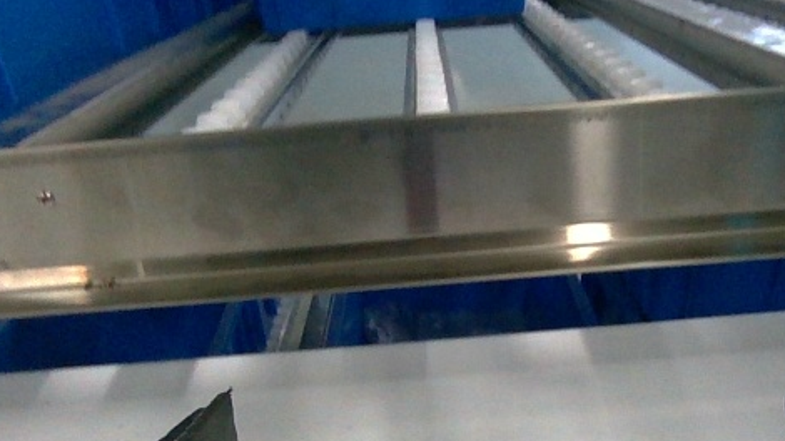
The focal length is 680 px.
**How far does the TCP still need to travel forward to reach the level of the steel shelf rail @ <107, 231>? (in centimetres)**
24 centimetres

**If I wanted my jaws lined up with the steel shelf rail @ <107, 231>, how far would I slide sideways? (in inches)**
left: 7 inches

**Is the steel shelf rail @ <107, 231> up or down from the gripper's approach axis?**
down

